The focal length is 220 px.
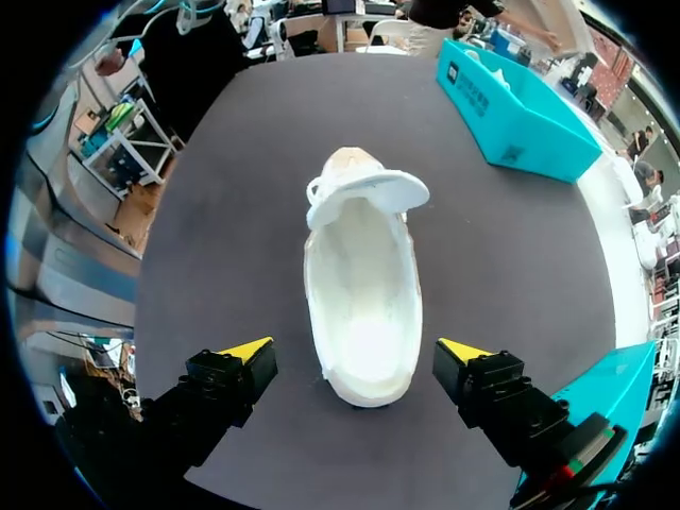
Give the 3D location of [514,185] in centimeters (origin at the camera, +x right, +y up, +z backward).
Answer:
(28.9, 13.8, -31.4)

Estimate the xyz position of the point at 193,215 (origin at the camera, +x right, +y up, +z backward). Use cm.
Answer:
(-27.0, 7.7, -29.7)

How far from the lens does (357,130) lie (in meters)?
0.35

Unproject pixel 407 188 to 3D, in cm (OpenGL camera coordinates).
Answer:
(3.0, 4.2, -12.2)

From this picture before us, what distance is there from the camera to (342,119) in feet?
1.19

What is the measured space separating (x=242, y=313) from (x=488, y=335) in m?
0.31

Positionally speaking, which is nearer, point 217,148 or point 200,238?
point 200,238

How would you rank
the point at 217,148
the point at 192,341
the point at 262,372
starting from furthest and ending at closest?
the point at 217,148 → the point at 192,341 → the point at 262,372

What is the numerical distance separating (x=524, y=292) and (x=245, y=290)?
1.245 feet

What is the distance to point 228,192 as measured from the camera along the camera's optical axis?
1.013 ft

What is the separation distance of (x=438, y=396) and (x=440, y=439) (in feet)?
0.21

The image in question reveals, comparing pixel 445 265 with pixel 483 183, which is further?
pixel 483 183

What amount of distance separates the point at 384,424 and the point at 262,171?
0.40 metres

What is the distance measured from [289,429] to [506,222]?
415 millimetres

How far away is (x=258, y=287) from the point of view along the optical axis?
25.8 centimetres

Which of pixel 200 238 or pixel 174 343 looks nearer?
pixel 174 343

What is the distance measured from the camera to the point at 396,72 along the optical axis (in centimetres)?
45.0

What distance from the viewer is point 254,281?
0.856ft

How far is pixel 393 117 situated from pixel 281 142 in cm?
21.8

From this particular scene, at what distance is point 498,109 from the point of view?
9.88 inches

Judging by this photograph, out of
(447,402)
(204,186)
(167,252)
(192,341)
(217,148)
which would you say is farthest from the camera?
(217,148)

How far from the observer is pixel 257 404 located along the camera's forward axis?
0.21 m

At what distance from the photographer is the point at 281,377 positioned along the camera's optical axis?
22.3cm
